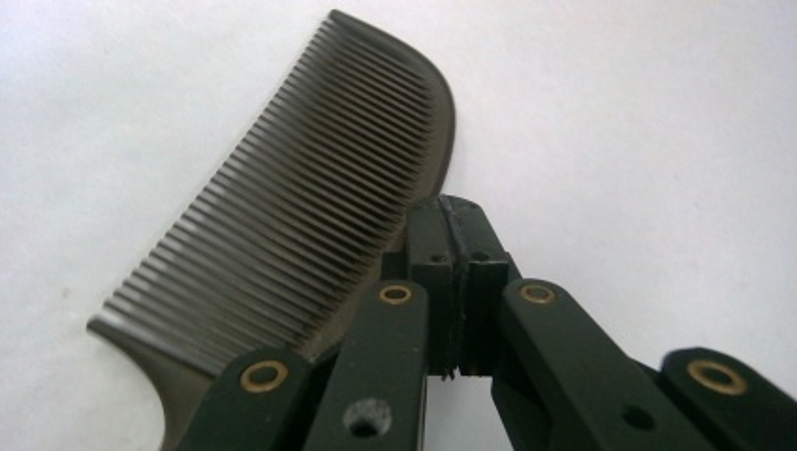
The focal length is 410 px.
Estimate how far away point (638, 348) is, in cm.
11.9
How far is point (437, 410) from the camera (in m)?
0.10
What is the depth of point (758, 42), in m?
0.17
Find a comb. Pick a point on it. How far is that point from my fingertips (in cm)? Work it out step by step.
Where the fingertips would meet: at (435, 232), depth: about 11.2 cm
Comb: at (258, 269), depth: about 9.2 cm
Ahead = object depth - fingertip depth = 9.2 - 11.2 = -2.0 cm
Right of the fingertips: about -4.2 cm
Down from the fingertips: about 0.8 cm
Total distance = sqrt(ahead^2 + right^2 + down^2) = sqrt((-2.0)^2 + (-4.2)^2 + 0.8^2) = 4.7 cm
